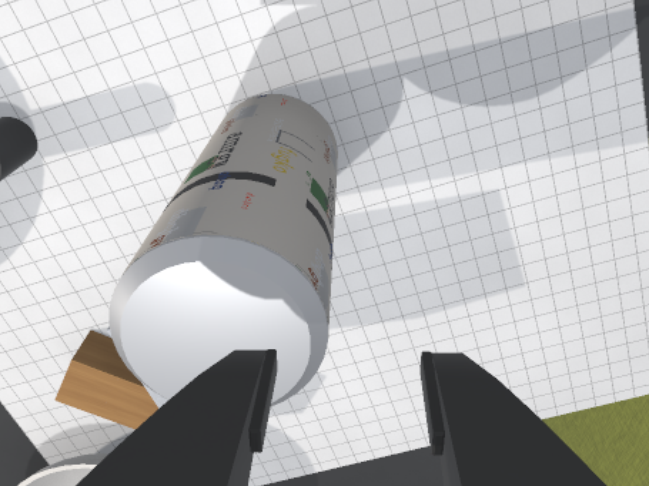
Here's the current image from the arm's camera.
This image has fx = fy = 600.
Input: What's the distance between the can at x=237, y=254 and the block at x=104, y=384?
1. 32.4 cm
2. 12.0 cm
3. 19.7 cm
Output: 3
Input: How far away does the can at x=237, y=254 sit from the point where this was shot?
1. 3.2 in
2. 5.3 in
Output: 2
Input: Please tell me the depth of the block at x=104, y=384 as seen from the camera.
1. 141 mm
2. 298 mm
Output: 2
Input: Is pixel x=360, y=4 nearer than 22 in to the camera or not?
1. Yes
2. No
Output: 1
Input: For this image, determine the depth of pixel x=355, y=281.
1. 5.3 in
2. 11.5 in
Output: 2
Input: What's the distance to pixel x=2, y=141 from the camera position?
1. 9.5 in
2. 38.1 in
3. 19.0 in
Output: 1
